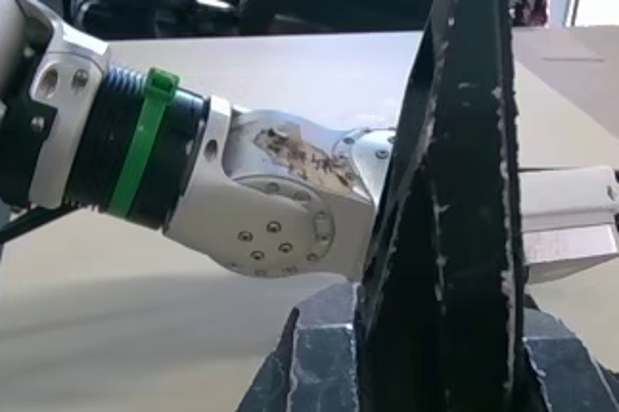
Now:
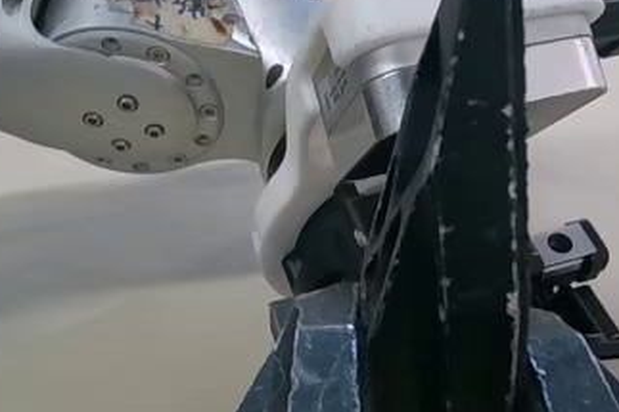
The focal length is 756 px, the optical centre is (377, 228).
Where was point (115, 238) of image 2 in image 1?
[222, 315]
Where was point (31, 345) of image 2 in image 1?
[174, 392]
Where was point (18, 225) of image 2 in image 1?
[141, 300]
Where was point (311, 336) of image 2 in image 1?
on the gripper
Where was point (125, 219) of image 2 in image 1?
[226, 301]
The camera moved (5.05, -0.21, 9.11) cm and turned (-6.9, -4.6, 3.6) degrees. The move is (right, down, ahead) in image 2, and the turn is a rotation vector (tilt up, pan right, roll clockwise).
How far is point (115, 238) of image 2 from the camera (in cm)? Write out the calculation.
In image 1: (222, 315)
Lens distortion: small
Corrected for the turn = (222, 315) rotated by (6.9, 4.6, -3.6) degrees = (288, 231)
Disparity in x = 288 − 115 = 173 px
Pixels from centre = 288 − 377 = -89 px
Depth = (focal length × move right − pixels from centre × move ahead) / disparity = (756 × 5.05 − (-89) × 9.11) / 173 = (3817.8 − (-810.79)) / 173 = 4628.59 / 173 = 26.8 cm
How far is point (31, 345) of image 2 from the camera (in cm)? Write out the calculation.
In image 1: (174, 392)
Lens distortion: small
Corrected for the turn = (174, 392) rotated by (6.9, 4.6, -3.6) degrees = (249, 307)
Disparity in x = 249 − 31 = 218 px
Pixels from centre = 249 − 377 = -128 px
Depth = (focal length × move right − pixels from centre × move ahead) / disparity = (756 × 5.05 − (-128) × 9.11) / 218 = (3817.8 − (-1166.08)) / 218 = 4983.88 / 218 = 22.9 cm
